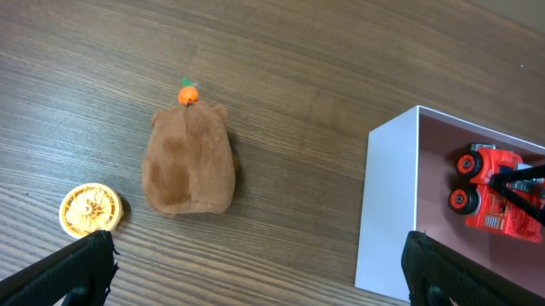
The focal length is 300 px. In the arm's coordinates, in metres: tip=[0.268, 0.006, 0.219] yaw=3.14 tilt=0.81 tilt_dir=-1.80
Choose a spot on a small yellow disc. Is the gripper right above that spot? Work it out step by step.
Small yellow disc: pixel (90, 209)
Where the gripper would land: (207, 244)
Gap right in the picture ≈ -0.109 m
Gap up in the picture ≈ 0.029 m
Picture right, in the arm's axes = (cos(yaw), sin(yaw)) = (cos(3.14), sin(3.14)) = (-1.000, 0.002)
Picture up, in the arm's axes = (-sin(yaw), cos(yaw)) = (-0.002, -1.000)
Move = gap right × picture right + gap up × picture up = -0.109 × (-1.000, 0.002) + 0.029 × (-0.002, -1.000) = (0.109, -0.029) m
New position = tip + move = (0.268, 0.006) + (0.109, -0.029) = (0.377, -0.023) m
Length of the move = √(0.109² + (-0.029)²) = 0.113 m
Lined up (within 0.02 m)? 0.113 ≥ 0.02, so no
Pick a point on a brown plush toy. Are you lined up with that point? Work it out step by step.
Brown plush toy: pixel (188, 166)
Where the gripper would land: (207, 244)
Gap right in the picture ≈ -0.025 m
Gap up in the picture ≈ 0.061 m
Picture right, in the arm's axes = (cos(yaw), sin(yaw)) = (cos(3.14), sin(3.14)) = (-1.000, 0.002)
Picture up, in the arm's axes = (-sin(yaw), cos(yaw)) = (-0.002, -1.000)
Move = gap right × picture right + gap up × picture up = -0.025 × (-1.000, 0.002) + 0.061 × (-0.002, -1.000) = (0.025, -0.061) m
New position = tip + move = (0.268, 0.006) + (0.025, -0.061) = (0.293, -0.055) m
Length of the move = √(0.025² + (-0.061)²) = 0.066 m
Lined up (within 0.02 m)? 0.066 ≥ 0.02, so no
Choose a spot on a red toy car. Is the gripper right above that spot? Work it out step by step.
Red toy car: pixel (496, 217)
Where the gripper would land: (207, 244)
Gap right in the picture ≈ 0.310 m
Gap up in the picture ≈ 0.028 m
Picture right, in the arm's axes = (cos(yaw), sin(yaw)) = (cos(3.14), sin(3.14)) = (-1.000, 0.002)
Picture up, in the arm's axes = (-sin(yaw), cos(yaw)) = (-0.002, -1.000)
Move = gap right × picture right + gap up × picture up = 0.310 × (-1.000, 0.002) + 0.028 × (-0.002, -1.000) = (-0.310, -0.027) m
New position = tip + move = (0.268, 0.006) + (-0.310, -0.027) = (-0.042, -0.021) m
Length of the move = √((-0.310)² + (-0.027)²) = 0.311 m
Lined up (within 0.02 m)? 0.311 ≥ 0.02, so no
